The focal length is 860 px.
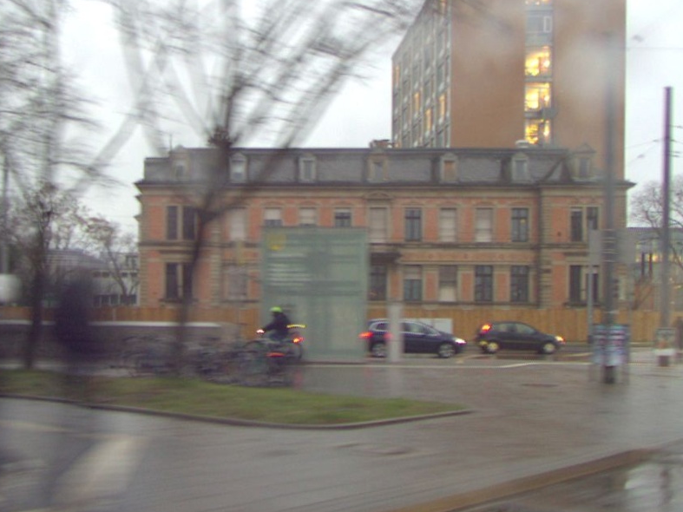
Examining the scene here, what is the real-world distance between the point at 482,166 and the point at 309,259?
42.7 metres

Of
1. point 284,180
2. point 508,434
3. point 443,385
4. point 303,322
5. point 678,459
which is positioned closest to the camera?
point 678,459

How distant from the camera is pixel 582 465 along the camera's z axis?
9205 mm

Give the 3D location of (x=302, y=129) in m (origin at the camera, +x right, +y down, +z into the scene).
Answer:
(-0.76, -2.23, 16.20)

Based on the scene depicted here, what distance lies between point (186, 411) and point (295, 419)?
1679 millimetres

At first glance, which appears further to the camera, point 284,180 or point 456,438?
point 284,180

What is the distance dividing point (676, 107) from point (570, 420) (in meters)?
20.9

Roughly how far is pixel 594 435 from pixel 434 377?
30.7 feet

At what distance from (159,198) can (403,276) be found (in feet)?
62.0

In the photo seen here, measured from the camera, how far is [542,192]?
67.0 m

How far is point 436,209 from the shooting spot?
66062 millimetres

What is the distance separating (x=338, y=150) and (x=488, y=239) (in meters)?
13.0

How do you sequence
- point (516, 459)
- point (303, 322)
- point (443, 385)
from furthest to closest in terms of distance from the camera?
point (303, 322)
point (443, 385)
point (516, 459)

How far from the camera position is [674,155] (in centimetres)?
3097

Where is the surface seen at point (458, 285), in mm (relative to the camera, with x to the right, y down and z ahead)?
(8366, 2158, 66142)

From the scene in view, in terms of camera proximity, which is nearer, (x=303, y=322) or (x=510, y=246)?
(x=303, y=322)

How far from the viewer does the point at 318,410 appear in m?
12.0

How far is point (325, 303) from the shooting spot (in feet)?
89.4

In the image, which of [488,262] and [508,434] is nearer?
[508,434]

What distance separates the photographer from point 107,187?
19539mm

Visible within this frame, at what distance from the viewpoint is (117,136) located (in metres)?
19.9

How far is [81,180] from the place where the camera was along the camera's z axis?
1719 cm

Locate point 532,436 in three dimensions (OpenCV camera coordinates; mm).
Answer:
(2258, 2109, 10916)
